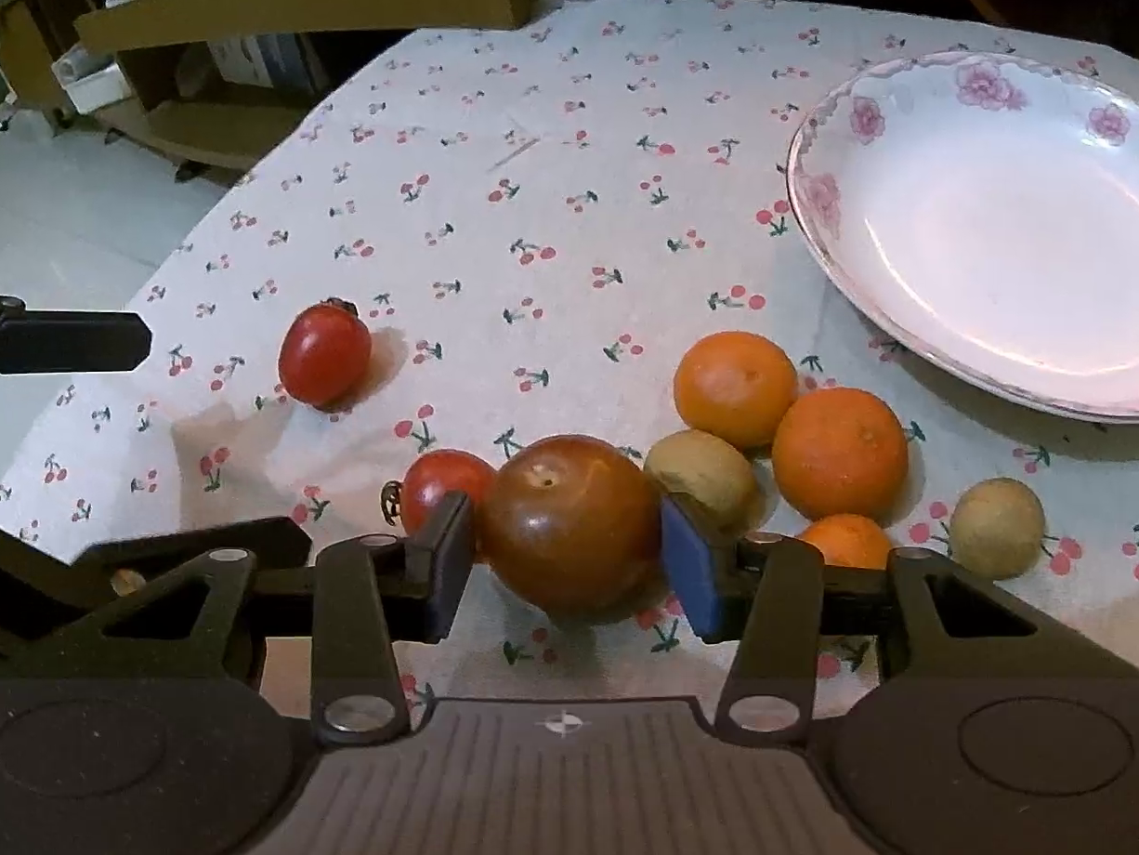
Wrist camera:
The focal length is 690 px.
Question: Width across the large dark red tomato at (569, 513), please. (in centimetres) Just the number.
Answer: 3.7

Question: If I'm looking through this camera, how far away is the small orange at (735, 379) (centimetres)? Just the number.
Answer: 17.3

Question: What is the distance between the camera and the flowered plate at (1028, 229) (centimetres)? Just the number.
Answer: 20.5

